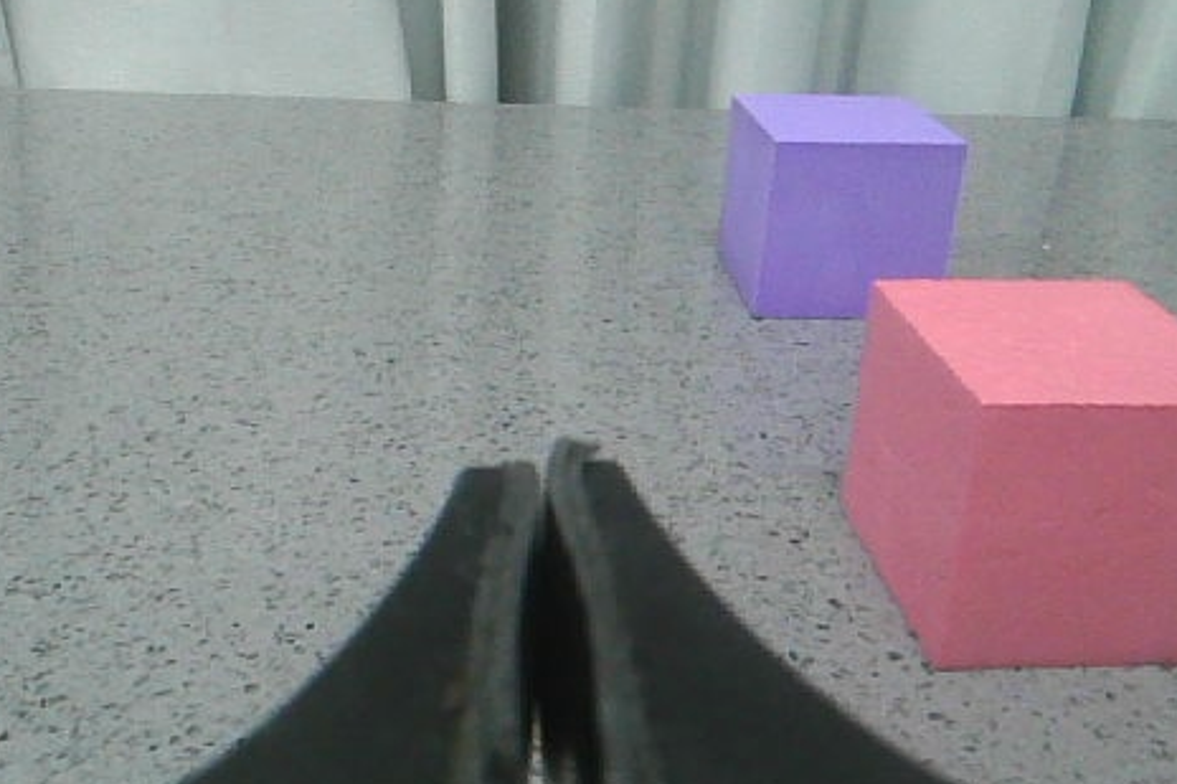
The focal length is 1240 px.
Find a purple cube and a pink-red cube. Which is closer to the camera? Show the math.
Purple cube: pixel (843, 183), depth ~ 38.6 cm
Pink-red cube: pixel (1061, 470), depth ~ 23.2 cm
Comparison: 23.2 < 38.6
Closer: pink-red cube
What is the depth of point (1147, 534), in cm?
23.8
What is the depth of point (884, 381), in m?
0.272
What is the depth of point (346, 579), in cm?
26.5
